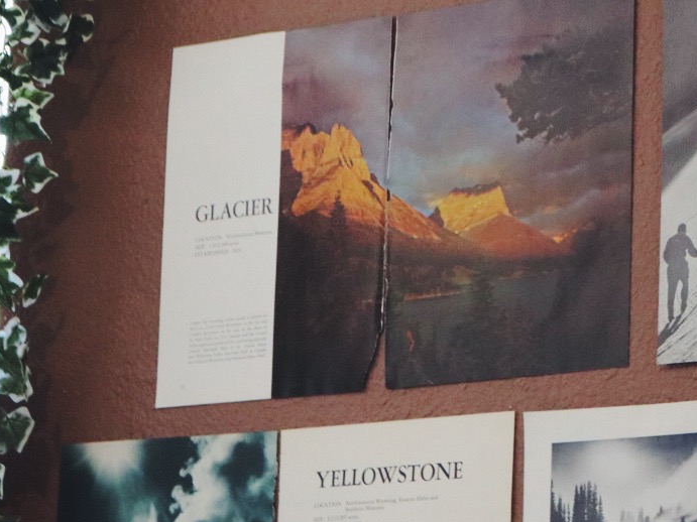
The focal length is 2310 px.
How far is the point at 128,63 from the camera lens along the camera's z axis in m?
3.07

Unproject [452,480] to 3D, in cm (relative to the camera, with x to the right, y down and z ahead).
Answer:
(12, 26, 270)

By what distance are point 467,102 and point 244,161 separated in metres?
0.32

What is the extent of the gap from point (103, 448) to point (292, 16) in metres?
0.60

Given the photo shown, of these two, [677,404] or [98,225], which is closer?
[677,404]

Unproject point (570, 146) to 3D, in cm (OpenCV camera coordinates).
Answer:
(26, -13, 271)

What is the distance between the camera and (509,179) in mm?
2737

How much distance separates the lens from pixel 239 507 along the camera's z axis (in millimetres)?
2823

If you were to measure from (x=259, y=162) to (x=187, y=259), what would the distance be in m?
0.16

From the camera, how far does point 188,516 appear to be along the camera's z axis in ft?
9.37

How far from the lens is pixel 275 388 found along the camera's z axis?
9.34 ft

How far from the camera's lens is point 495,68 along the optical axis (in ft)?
9.10

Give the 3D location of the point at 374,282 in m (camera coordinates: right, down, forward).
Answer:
(0.03, 0.03, 2.80)

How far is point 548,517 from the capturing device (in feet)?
8.61

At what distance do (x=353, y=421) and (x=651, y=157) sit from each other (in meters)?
0.48

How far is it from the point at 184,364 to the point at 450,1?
1.85 feet

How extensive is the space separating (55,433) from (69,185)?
33 centimetres

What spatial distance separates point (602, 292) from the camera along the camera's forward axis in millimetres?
2643

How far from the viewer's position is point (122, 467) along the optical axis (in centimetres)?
293
